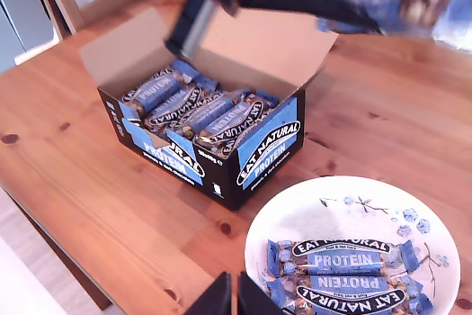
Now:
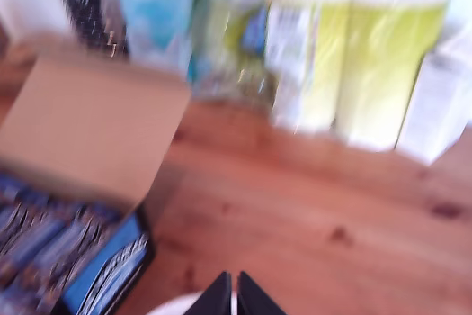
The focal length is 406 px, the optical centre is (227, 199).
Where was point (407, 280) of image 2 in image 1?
out of view
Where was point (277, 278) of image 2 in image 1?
[417, 180]
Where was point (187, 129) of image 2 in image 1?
[341, 41]
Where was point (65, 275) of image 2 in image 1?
[232, 142]
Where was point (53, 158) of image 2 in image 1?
[227, 47]
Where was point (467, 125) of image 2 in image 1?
out of view
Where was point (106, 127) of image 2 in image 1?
[278, 20]
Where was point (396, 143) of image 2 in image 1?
out of view
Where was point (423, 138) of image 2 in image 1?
out of view
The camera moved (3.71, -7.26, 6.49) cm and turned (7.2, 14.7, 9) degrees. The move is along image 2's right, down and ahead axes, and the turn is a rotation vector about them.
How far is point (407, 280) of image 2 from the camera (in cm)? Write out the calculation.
Match in image 1: out of view, so can't triangulate
Estimated depth ≈ 44.4 cm
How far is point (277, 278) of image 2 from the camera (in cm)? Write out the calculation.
Match in image 1: (417, 180)
Lens distortion: small
Without the rotation = (417, 180) rotated by (-7.2, -14.7, -9) degrees = (300, 211)
Disparity in y = 211 − 278 = -67 px
Pixels from centre = 211 − 199 = 12 px
Depth = (focal length × move down − pixels from centre × move ahead) ÷ disparity = (406 × (-7.26) − 12 × 6.49) ÷ (-67) = (-2947.56 − 77.88) ÷ (-67) = -3025.44 ÷ (-67) = 45.2 cm
